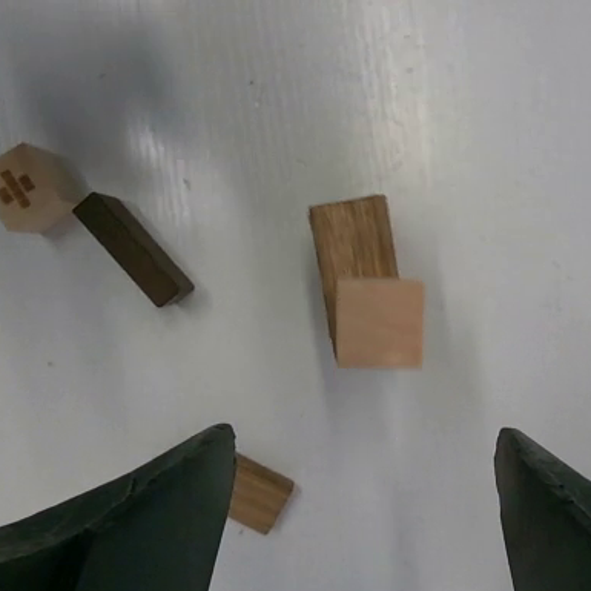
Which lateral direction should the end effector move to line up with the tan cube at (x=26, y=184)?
Left.
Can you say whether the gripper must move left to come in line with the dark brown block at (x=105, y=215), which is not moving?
Yes.
